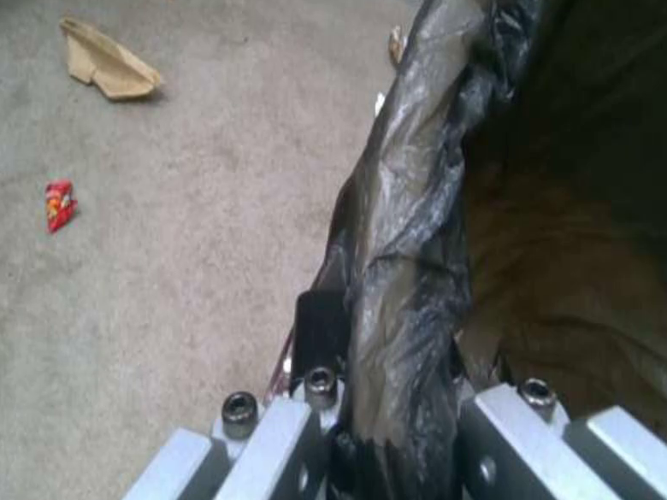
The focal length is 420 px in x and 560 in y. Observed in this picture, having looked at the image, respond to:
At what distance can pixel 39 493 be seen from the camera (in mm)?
390

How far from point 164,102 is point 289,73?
10.41 inches

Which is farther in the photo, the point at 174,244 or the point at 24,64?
the point at 24,64

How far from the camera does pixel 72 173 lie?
61.9 centimetres

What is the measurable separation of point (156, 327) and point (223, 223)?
16.4 cm

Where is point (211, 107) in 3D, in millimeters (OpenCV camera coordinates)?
(-226, -197, 777)

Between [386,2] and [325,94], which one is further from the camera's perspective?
[386,2]

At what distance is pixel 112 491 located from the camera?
404 millimetres

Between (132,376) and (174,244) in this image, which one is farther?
(174,244)

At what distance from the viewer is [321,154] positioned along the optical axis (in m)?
0.759

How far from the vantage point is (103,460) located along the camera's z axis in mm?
418

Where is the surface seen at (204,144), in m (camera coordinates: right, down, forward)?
(-0.220, -0.134, 0.717)

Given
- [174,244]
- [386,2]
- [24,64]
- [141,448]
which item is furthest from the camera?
[386,2]

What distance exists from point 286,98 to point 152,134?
261 millimetres

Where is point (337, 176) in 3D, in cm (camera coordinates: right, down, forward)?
(0.6, -9.4, 73.4)

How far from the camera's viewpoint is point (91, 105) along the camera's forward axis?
0.710m

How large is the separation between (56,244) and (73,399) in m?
0.184

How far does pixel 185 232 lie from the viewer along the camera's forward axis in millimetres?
606

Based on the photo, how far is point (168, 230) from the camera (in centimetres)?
60.2

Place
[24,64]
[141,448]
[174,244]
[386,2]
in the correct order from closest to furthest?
1. [141,448]
2. [174,244]
3. [24,64]
4. [386,2]

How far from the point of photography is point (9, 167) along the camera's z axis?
600 mm

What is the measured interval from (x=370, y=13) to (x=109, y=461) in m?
1.024

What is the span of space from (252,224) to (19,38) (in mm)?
544
